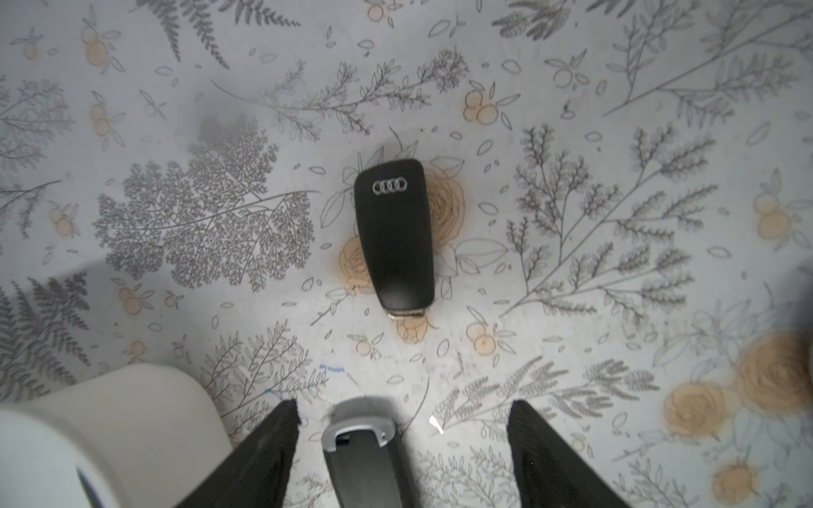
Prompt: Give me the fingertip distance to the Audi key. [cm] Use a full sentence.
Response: The gap from the gripper tips to the Audi key is around 6.7 centimetres.

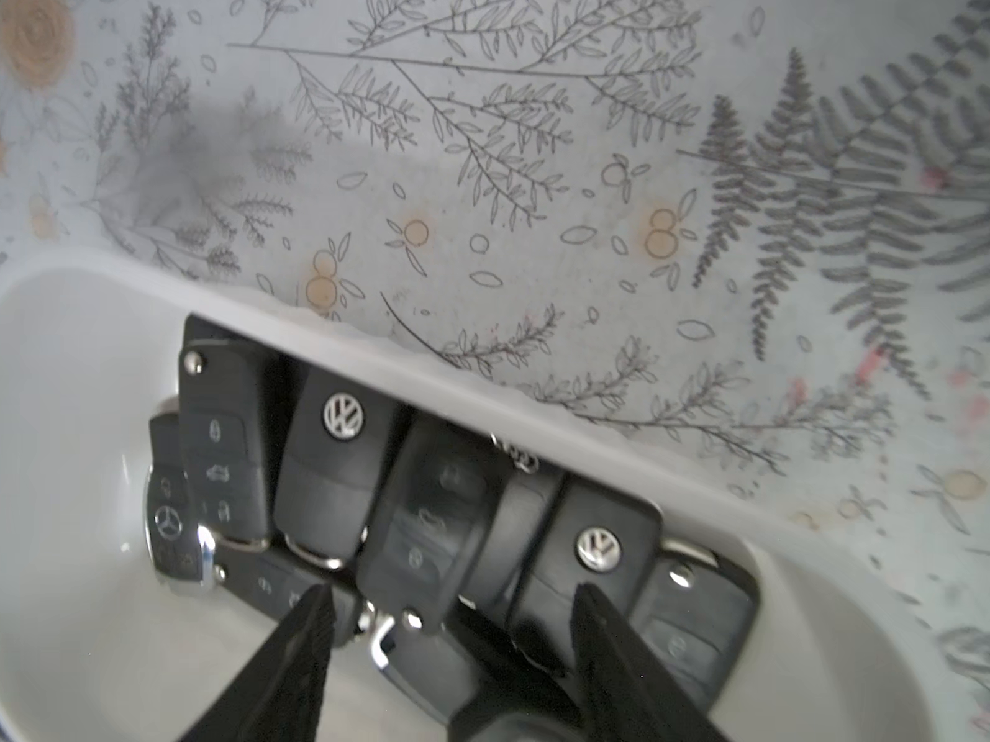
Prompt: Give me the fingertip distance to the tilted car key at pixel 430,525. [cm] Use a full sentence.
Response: The gap from the gripper tips to the tilted car key at pixel 430,525 is around 2.8 centimetres.

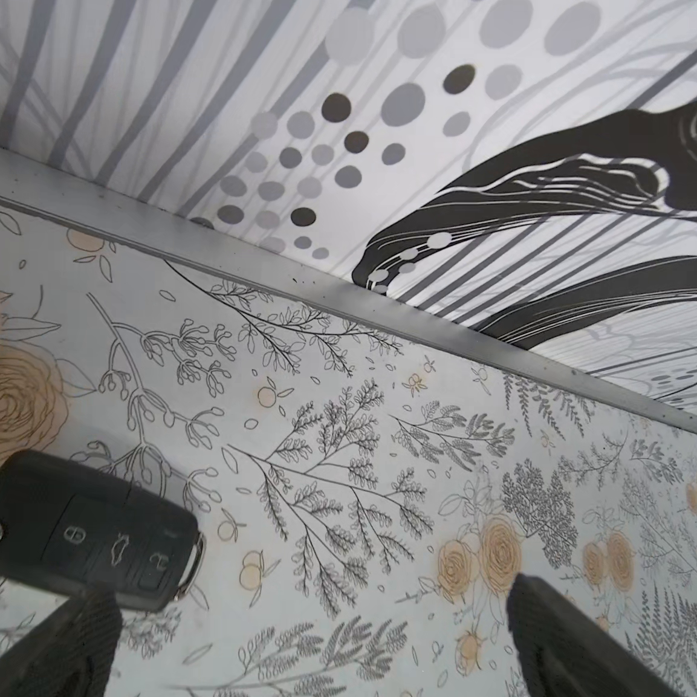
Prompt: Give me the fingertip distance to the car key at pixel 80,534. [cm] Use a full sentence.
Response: The gap from the gripper tips to the car key at pixel 80,534 is around 7.8 centimetres.

